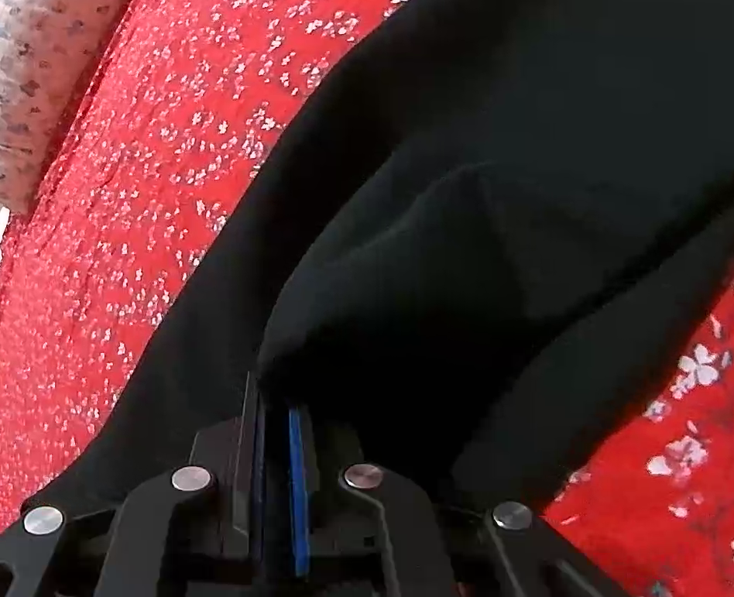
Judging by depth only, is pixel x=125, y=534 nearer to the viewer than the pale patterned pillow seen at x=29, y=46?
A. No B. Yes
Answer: B. Yes
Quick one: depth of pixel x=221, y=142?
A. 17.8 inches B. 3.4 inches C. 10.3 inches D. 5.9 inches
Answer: C. 10.3 inches
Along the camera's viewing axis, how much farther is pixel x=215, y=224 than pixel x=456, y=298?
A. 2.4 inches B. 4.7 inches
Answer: B. 4.7 inches
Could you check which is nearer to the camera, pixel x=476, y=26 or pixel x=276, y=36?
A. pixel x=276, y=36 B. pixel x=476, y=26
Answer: B. pixel x=476, y=26
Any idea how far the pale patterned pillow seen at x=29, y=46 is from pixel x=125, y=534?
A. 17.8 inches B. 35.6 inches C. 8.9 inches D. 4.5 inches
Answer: B. 35.6 inches
